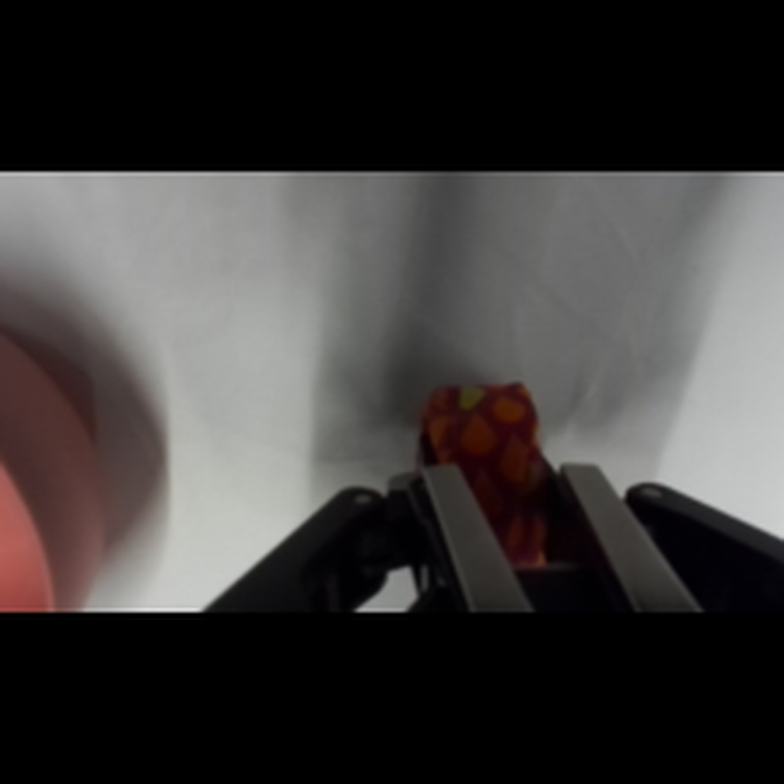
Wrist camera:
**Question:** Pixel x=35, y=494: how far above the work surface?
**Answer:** 55 millimeters.

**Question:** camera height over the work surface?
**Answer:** 154 millimeters.

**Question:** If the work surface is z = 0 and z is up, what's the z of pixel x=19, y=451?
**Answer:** 52 millimeters.

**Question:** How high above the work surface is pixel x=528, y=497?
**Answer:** 48 millimeters.

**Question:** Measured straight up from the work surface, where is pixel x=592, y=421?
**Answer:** 0 millimeters.

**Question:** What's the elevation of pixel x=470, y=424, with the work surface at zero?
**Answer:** 36 millimeters.

